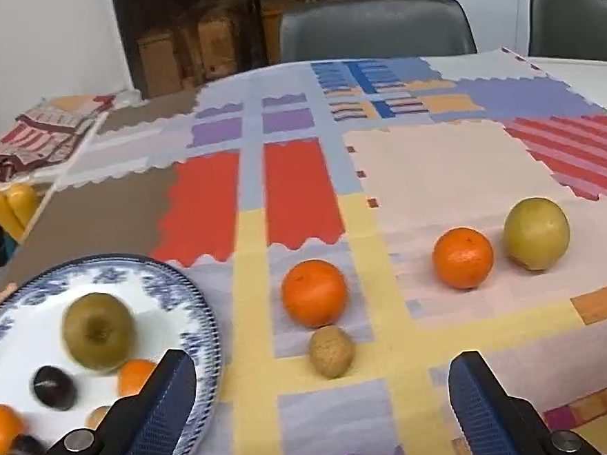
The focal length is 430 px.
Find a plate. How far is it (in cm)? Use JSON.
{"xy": [18, 339], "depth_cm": 25.5}
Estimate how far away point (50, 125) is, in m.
1.21
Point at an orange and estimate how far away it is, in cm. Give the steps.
Position in the image: (313, 289)
Opposite edges: (282, 303), (345, 282)
Size in pixels = sqrt((345 - 282)^2 + (303 - 282)^2) = 66 px
True size: about 3.9 cm
Distance from the camera = focal length * true size / size in pixels = 430 * 3.9 / 66 = 25.4 cm
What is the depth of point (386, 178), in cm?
38.1
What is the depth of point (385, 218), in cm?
33.6
